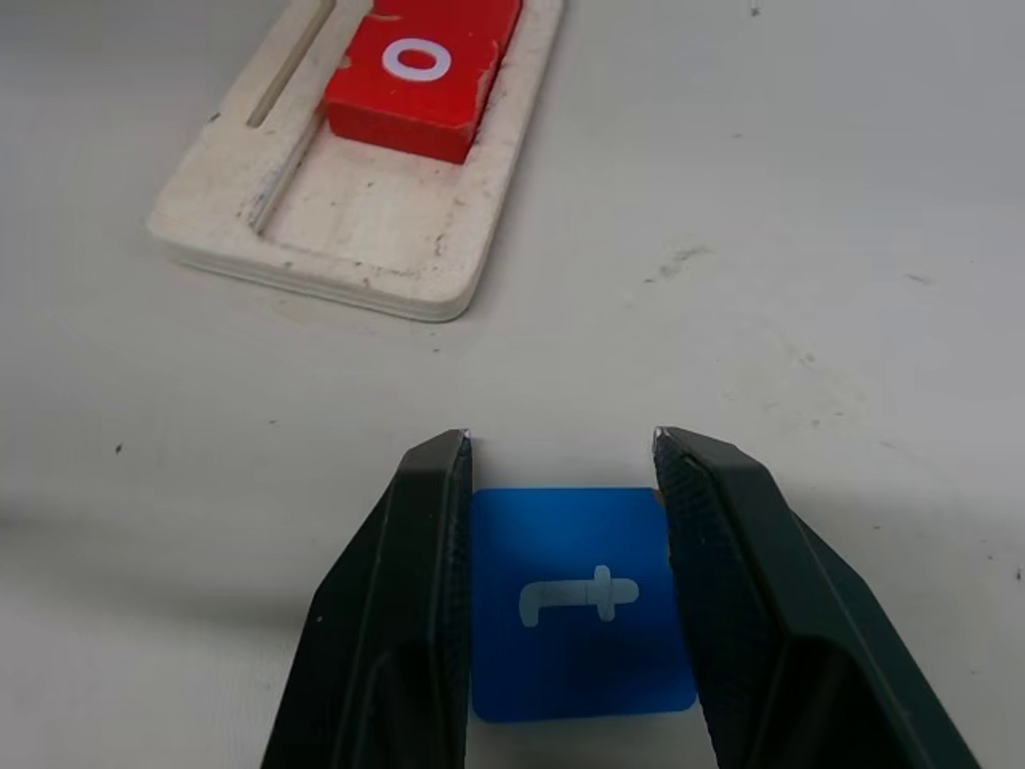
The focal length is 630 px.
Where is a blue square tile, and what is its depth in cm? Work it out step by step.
Position in the image: (583, 603)
Edges: (574, 489), (584, 715)
Apparent size = sqrt((584 - 574)^2 + (715 - 489)^2) = 226 px
Real size: about 3.1 cm
Distance from the camera = focal length * real size / apparent size = 630 * 3.1 / 226 = 8.6 cm
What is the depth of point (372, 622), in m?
0.061
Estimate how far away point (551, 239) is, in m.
0.129
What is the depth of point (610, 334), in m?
0.120
